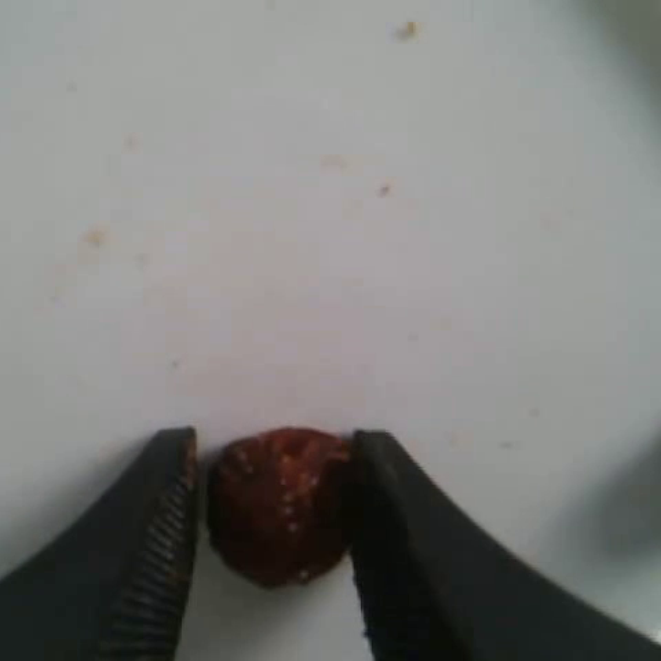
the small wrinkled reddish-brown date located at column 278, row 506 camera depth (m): 0.105
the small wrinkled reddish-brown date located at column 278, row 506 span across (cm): 2.4
